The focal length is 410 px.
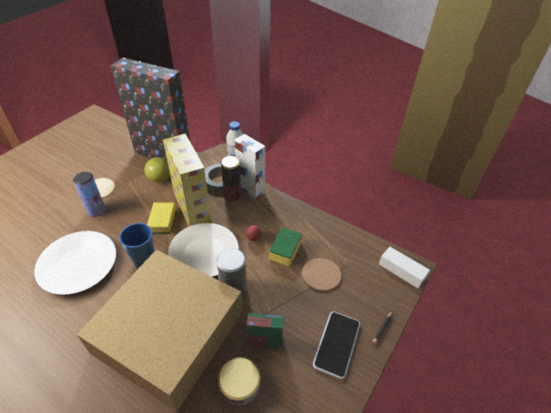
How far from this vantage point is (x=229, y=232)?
1.095m

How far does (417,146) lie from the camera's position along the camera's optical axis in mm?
2491

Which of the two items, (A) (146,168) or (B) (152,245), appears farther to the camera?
(A) (146,168)

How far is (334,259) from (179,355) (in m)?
0.469

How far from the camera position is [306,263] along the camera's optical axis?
1.045 m

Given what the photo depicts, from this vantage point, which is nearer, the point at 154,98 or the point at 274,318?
the point at 274,318

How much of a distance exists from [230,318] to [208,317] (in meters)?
0.063

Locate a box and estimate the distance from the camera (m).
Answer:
(163, 327), 0.816 m

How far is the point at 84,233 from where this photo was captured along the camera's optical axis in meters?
1.075

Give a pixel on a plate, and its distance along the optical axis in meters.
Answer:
(202, 246), 1.074 meters

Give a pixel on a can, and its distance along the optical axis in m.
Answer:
[239, 381], 0.799 m

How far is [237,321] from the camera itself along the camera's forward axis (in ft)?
3.042

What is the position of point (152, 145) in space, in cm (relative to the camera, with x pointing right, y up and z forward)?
(-39.7, 19.7, 128.7)

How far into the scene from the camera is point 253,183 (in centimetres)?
117.2

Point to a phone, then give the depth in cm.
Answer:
(336, 345), 88.9 cm

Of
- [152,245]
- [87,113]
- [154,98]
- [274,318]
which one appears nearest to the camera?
[274,318]

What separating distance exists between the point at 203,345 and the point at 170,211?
0.448 m

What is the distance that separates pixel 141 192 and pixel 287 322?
2.001 feet

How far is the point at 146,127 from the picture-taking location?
48.90 inches

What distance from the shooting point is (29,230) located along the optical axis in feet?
3.614

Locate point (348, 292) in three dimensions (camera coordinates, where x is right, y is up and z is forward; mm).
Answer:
(174, -209, 993)
